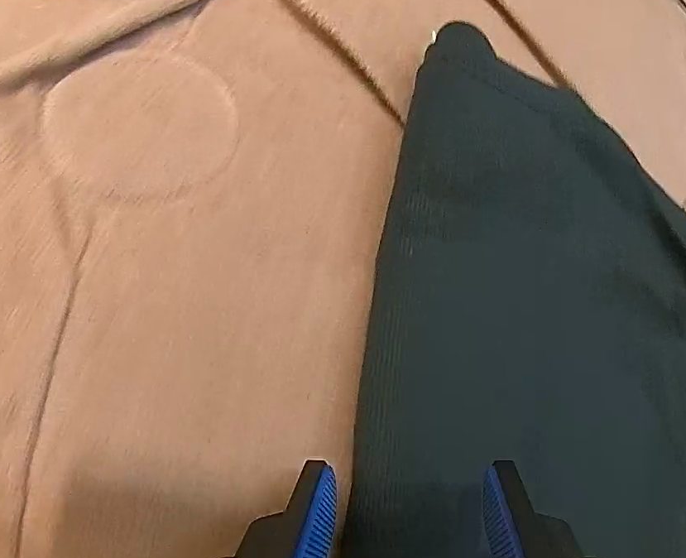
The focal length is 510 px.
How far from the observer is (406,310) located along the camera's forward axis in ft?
0.452

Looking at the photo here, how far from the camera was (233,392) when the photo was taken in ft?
0.374

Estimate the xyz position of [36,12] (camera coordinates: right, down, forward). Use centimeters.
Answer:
(-9.3, -8.1, 11.6)

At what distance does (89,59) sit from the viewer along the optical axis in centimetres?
12.1

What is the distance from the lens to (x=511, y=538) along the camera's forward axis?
7.8 cm

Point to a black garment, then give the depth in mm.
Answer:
(552, 297), 161 mm

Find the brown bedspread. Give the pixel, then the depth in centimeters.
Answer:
(70, 180), 11.0 centimeters

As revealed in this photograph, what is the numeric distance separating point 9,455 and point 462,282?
0.420ft

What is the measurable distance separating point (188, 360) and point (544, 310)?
0.112 meters

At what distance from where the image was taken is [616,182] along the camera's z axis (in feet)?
0.632

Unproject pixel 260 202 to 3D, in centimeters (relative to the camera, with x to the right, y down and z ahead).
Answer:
(-2.2, -2.0, 13.3)

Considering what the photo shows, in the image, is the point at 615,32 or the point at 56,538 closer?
the point at 56,538

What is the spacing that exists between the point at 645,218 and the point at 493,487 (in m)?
0.161

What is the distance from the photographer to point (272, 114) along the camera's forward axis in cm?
14.3

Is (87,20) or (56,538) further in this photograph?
(87,20)

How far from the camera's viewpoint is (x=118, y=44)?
127 mm

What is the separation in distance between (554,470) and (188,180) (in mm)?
136

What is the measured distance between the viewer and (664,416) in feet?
0.560

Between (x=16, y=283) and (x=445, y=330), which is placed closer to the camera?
(x=16, y=283)
